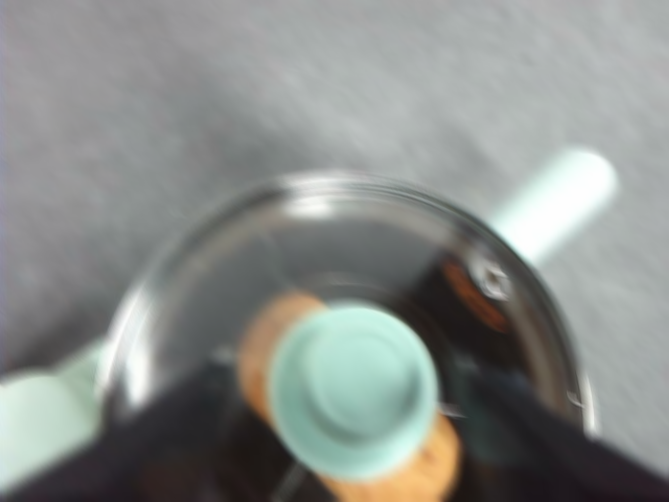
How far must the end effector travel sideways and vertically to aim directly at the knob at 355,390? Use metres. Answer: right: 0.002 m, then down: 0.003 m
